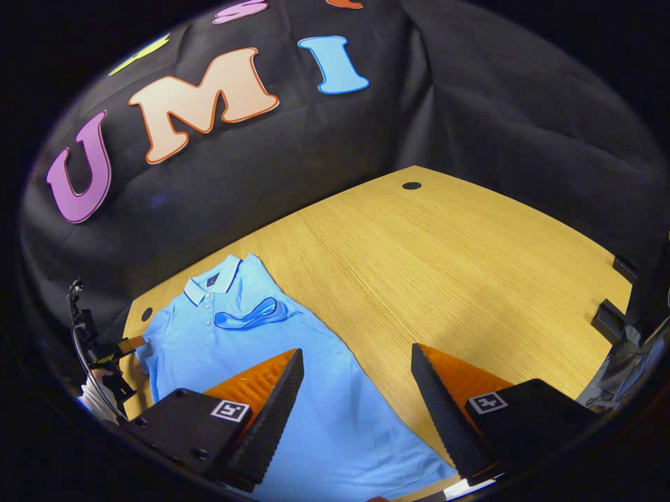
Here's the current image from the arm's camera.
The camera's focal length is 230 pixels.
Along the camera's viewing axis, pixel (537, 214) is 13.0 inches out.
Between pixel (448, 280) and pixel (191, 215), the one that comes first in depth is pixel (448, 280).
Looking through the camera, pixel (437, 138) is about 25.5 inches away.
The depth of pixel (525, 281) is 9.3 inches.
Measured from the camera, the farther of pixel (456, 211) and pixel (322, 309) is pixel (456, 211).
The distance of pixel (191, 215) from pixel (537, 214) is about 32.6 inches.
